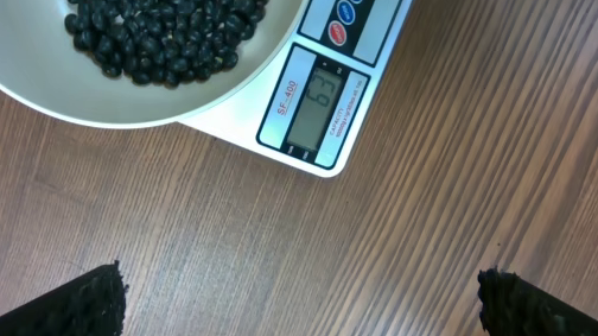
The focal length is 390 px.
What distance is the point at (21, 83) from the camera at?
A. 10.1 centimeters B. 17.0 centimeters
B
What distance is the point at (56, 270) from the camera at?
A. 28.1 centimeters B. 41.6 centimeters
A
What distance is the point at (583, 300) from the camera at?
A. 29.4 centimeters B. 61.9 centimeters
A
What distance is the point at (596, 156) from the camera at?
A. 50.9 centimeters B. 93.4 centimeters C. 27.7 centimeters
C
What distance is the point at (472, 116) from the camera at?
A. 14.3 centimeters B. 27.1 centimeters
B
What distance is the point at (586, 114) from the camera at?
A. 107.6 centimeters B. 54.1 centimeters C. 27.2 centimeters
C
